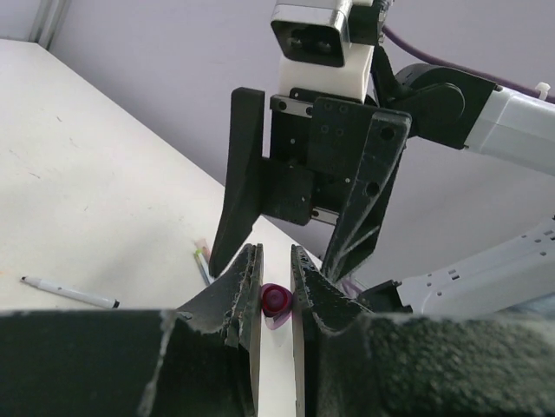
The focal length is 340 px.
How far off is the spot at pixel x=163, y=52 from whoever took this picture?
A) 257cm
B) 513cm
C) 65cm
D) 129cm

C)

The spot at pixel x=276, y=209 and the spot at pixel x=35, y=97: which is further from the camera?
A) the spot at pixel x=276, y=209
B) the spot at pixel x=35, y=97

B)

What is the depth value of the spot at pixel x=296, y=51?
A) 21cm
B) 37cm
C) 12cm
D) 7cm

A)

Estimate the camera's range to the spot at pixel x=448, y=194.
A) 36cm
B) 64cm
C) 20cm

B)

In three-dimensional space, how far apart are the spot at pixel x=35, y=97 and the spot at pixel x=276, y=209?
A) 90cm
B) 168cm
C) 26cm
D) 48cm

D)

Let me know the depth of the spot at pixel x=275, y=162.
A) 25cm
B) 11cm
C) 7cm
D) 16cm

A)

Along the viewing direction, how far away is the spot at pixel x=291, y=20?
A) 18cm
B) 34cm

A)

